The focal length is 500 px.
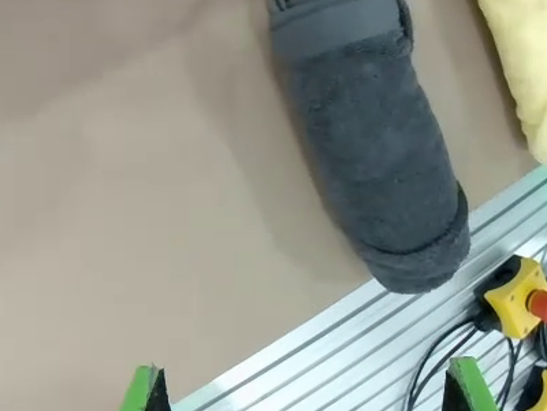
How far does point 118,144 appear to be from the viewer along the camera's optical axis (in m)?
0.288

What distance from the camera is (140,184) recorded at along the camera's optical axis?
29.7cm

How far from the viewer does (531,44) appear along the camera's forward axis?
1.039ft

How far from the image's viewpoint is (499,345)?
0.620 m

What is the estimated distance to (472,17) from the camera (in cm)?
35.3

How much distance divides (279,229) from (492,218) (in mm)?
366

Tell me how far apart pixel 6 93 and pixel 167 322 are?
0.583 feet

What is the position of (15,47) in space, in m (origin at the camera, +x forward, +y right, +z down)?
(0.258, -0.153, -0.095)

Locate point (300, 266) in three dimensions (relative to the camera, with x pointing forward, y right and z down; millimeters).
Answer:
(342, 18, 42)

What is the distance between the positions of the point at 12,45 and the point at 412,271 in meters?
0.278

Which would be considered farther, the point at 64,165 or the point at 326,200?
the point at 326,200

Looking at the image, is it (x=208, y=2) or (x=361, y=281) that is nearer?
(x=208, y=2)

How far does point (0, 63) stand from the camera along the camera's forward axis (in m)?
0.256

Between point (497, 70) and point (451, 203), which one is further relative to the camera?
point (497, 70)

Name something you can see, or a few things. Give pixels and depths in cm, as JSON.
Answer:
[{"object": "dark grey towel", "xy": [368, 193], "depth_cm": 28.5}]

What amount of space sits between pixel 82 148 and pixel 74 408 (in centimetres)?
17.6

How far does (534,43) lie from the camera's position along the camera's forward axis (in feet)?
1.033

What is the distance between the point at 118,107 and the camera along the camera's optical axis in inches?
11.20
